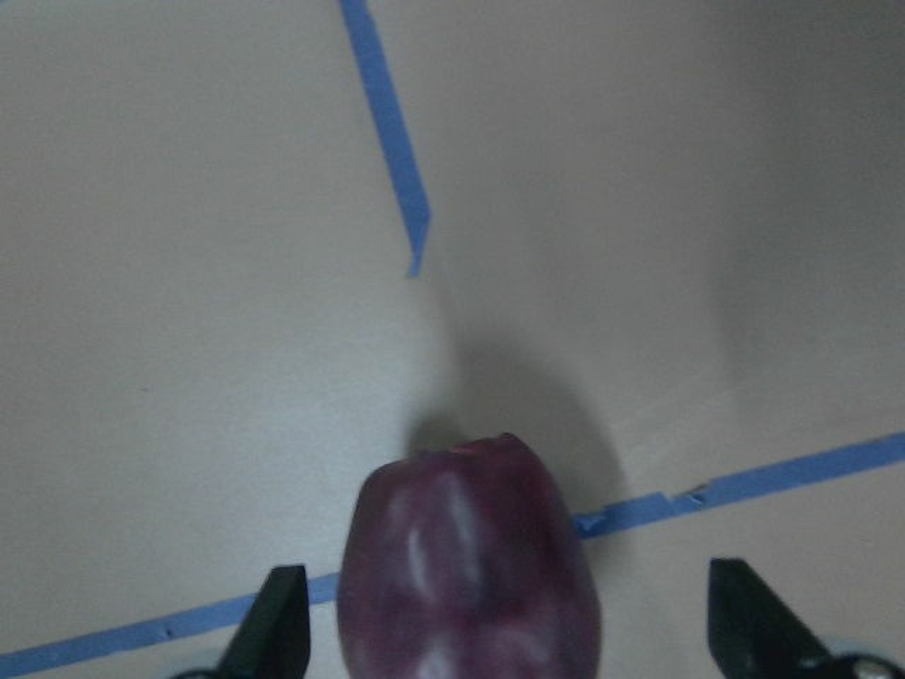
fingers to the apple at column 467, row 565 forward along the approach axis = 1.1cm
